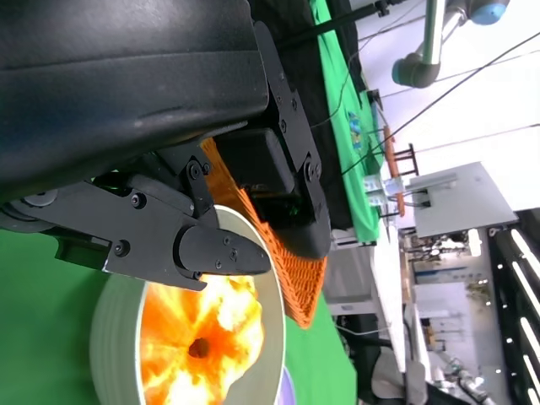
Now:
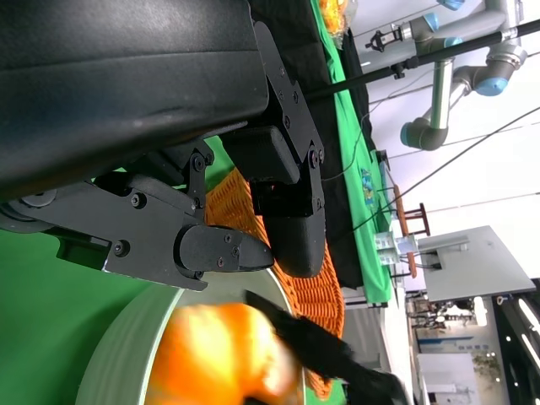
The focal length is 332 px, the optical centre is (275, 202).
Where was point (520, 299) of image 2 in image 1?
[513, 230]
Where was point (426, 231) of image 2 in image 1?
[415, 171]
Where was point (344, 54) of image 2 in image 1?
out of view
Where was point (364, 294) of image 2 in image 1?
[355, 235]
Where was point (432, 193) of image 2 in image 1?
[425, 130]
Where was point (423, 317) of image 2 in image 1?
[419, 251]
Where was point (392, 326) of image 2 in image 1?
[381, 263]
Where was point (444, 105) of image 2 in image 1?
[436, 39]
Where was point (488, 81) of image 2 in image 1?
[485, 8]
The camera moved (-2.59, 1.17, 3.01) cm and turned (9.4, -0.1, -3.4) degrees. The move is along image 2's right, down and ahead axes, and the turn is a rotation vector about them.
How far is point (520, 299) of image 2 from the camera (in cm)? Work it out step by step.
Match in image 1: (513, 230)
Lens distortion: small
With the camera's turn undone = (513, 230) rotated by (-9.4, 0.1, 3.4) degrees = (518, 301)
Disparity in x = 518 - 520 = -2 px, too small to triangulate
Estimated depth: about 509.7 cm
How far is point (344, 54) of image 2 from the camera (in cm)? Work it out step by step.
Match in image 1: out of view, so can't triangulate
Estimated depth: about 111.9 cm
